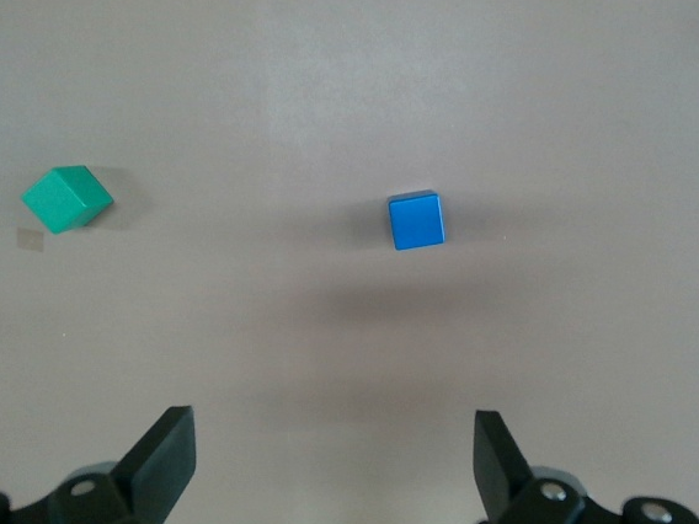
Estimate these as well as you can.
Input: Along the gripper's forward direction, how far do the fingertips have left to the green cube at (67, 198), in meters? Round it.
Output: 0.32 meters
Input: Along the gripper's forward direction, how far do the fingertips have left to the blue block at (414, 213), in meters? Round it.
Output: 0.31 meters
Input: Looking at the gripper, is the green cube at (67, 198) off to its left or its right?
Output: Left
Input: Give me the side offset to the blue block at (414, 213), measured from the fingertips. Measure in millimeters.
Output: Right: 57 millimeters
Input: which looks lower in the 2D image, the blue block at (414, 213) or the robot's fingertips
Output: The robot's fingertips
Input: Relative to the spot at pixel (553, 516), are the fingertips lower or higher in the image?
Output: Higher
